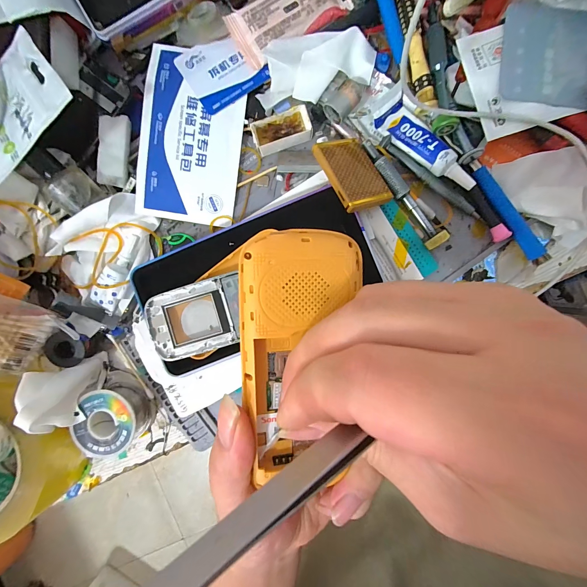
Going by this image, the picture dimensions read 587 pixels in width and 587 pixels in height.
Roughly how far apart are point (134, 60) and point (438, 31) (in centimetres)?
25.1

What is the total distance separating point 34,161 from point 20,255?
78 millimetres

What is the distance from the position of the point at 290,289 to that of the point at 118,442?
0.212 meters

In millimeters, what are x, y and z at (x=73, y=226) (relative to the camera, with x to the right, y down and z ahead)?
(-178, -54, 223)

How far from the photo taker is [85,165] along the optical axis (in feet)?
0.790

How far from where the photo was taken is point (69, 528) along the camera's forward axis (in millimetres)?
1059

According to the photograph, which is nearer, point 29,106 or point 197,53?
point 29,106

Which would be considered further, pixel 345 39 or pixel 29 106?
pixel 345 39

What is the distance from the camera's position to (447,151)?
0.211m

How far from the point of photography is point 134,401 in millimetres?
244

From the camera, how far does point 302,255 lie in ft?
0.360

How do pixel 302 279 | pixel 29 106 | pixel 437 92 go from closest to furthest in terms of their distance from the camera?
pixel 302 279
pixel 29 106
pixel 437 92

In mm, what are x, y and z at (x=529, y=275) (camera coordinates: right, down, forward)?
(195, -15, 228)

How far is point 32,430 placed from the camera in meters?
0.194

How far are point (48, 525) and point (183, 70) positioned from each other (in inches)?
61.97

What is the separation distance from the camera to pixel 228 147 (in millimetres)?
235

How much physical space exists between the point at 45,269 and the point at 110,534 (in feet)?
4.543

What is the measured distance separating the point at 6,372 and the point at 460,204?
0.386 m

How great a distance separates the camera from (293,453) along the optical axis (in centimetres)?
13.0

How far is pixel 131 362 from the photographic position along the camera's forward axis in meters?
0.241

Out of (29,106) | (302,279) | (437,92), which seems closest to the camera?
(302,279)

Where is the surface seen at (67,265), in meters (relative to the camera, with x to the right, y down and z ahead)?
(-0.199, -0.025, 0.242)
